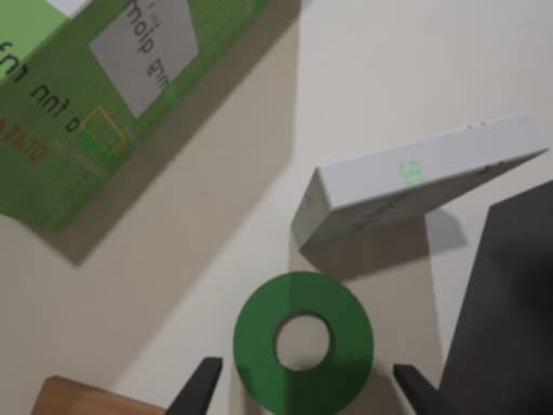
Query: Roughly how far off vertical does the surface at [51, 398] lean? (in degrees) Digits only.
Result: 90
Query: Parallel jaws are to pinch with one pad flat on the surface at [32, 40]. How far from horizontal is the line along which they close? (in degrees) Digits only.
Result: 89
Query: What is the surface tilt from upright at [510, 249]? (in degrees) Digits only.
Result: 0
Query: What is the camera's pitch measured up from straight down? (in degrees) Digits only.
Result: 14
